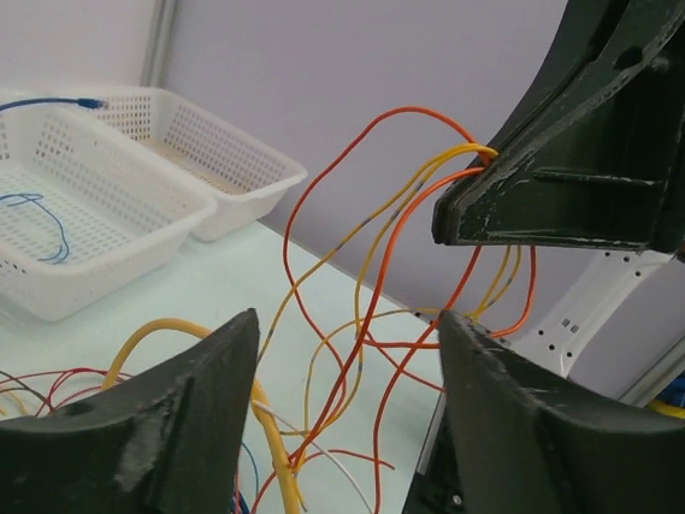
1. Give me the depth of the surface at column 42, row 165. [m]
about 0.681 m
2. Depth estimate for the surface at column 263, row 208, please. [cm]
about 79.1 cm
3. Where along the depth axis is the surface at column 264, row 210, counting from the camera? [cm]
about 80.8 cm
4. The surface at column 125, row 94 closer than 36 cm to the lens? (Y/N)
N
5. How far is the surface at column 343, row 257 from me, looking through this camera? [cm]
about 89.3 cm
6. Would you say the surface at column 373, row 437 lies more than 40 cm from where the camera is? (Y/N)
Y
